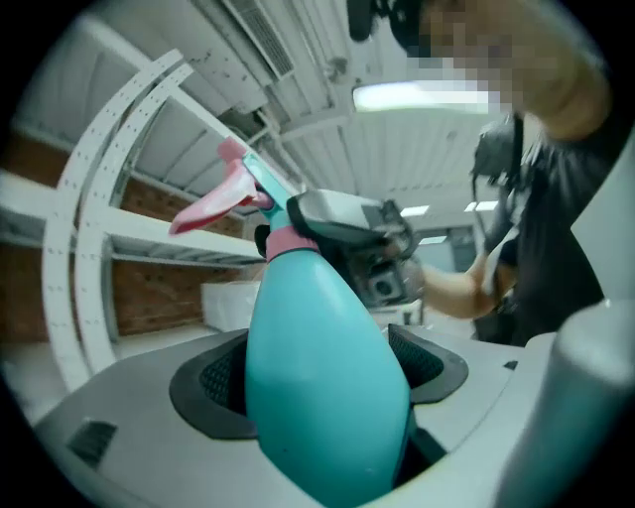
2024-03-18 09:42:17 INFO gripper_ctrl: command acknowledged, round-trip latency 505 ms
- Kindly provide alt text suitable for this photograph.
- Wide-angle view of a teal and pink spray bottle in an indoor space, with a person nearby and white shelving behind.
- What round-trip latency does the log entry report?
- The log entry reports a round-trip latency of 505 ms.
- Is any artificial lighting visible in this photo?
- Yes, on the ceiling.
- Camera-to-point 426,256 range? Tell me briefly.
- Roughly 380.3 centimeters from the viewpoint.
- whether point 271,345 is farther from the viewer than the pink collar @ 289,242
Write 1 for yes and 0 for no.
- 0
- please estimate depth for point 273,349
Tell me briefly.
- Approximately 6.5 centimeters.
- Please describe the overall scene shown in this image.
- A fisheye view shows a teal spray bottle with pink parts standing upright in front of a grey surface with dark openings. A person in dark clothing stands on the right, and white metal shelving rises on the left. Lit panels are visible on the pale ceiling above.
- depth of point 433,207
Tell me briefly.
- 315.9 centimeters or so.
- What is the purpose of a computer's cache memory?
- Cache memory stores frequently used data close to the processor so that it can be accessed more quickly.
